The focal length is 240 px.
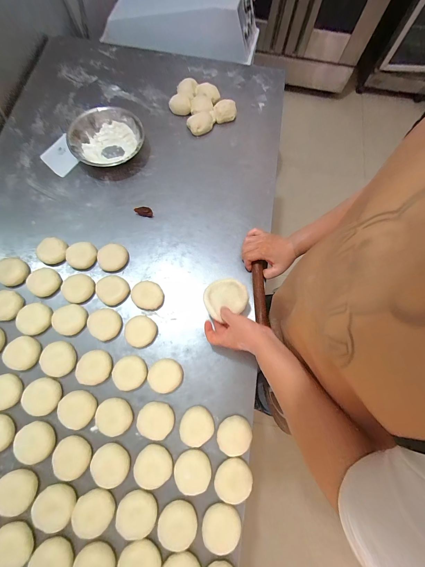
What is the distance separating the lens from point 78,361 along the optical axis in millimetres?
517

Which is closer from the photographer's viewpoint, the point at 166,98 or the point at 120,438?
the point at 120,438

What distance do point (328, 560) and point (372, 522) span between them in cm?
139.5

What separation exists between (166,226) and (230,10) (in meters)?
0.793

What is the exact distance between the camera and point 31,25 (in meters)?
0.793

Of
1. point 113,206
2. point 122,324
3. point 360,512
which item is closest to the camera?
point 360,512

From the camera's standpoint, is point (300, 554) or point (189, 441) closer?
point (189, 441)

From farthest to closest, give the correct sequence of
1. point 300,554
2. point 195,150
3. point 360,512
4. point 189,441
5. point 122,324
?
point 300,554
point 195,150
point 122,324
point 189,441
point 360,512

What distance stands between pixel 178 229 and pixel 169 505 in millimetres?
577

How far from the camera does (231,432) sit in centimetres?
47.3

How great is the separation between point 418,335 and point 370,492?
178 millimetres

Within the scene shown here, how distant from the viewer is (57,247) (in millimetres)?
577

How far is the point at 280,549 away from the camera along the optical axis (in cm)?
112.5

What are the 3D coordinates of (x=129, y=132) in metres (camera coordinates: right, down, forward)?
(-0.236, -0.429, 0.687)

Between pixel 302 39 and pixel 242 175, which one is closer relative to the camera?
pixel 242 175

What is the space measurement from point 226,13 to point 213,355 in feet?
3.571

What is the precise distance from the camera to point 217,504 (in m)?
0.456

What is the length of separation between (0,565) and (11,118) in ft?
3.368

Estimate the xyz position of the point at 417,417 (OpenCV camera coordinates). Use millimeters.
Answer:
(136, 89, 161)

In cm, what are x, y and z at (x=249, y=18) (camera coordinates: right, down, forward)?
(13.5, -96.2, 88.2)

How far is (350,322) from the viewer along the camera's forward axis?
0.720ft

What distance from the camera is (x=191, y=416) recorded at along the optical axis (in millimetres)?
487

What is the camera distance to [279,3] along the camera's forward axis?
1394 mm
